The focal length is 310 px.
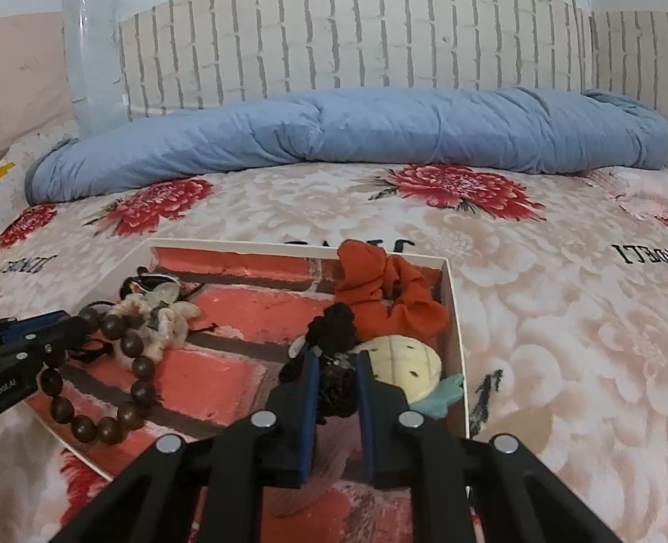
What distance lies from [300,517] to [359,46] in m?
1.10

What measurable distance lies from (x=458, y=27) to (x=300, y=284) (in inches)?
40.92

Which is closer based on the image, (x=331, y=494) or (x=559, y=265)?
(x=331, y=494)

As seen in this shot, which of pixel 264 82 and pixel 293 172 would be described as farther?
pixel 264 82

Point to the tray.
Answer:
[456,311]

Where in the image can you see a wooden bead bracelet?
(116, 382)

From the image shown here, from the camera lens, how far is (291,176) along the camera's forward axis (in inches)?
22.28

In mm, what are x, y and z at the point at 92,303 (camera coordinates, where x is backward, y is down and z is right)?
(-239, 30, -238)

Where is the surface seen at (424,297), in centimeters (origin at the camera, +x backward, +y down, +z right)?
(-22.3, 1.9, 6.7)

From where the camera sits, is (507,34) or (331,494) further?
(507,34)

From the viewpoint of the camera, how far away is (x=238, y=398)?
0.624 feet

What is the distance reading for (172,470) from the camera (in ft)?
0.17

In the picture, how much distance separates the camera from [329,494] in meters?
0.14

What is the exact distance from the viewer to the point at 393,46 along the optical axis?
0.81 metres

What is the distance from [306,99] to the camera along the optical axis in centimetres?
64.7

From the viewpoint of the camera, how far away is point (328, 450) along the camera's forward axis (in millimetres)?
148

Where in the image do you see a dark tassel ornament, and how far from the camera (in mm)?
(336, 386), 114 mm

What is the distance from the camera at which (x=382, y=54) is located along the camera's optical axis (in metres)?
0.83

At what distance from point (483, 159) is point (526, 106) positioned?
0.696 feet

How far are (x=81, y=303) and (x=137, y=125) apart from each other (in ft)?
2.37
